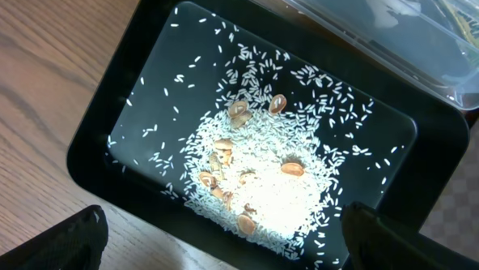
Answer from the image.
Input: how far forward must the claw go to be level with the black tray at column 406, row 204
Output: approx. 97mm
Input: What side-to-side motion aligns the claw with the black tray at column 406, row 204?
Output: right 156mm
